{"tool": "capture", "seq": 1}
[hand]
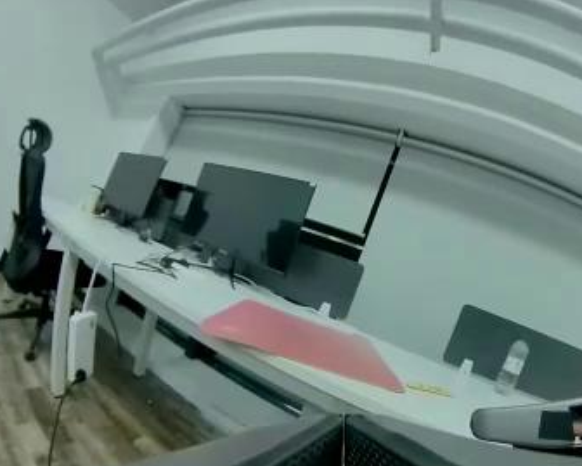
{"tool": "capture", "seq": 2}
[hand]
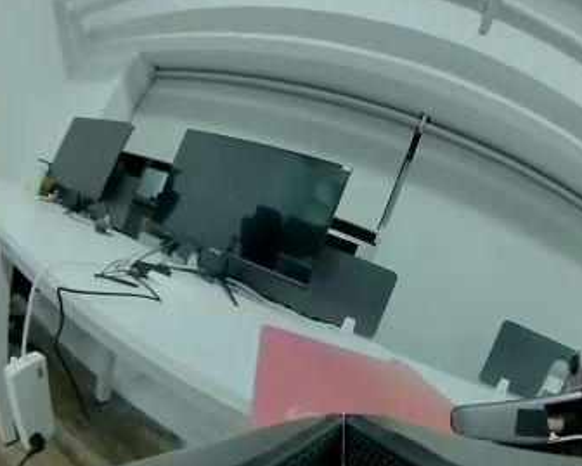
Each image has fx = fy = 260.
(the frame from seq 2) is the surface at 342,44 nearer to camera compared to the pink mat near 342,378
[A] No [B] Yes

[A]

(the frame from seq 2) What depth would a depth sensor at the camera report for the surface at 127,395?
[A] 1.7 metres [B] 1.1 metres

[B]

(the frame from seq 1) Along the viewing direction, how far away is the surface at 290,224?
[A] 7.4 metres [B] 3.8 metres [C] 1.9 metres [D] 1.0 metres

[D]

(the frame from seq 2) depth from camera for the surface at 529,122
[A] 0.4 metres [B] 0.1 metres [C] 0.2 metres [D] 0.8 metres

[D]

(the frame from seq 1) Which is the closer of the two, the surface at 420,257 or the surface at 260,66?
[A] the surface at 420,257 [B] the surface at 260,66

[A]

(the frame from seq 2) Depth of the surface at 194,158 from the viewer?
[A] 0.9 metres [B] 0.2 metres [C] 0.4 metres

[A]

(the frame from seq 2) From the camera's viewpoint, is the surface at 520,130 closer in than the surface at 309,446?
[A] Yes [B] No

[B]

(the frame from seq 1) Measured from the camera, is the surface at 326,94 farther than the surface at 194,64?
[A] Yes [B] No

[B]

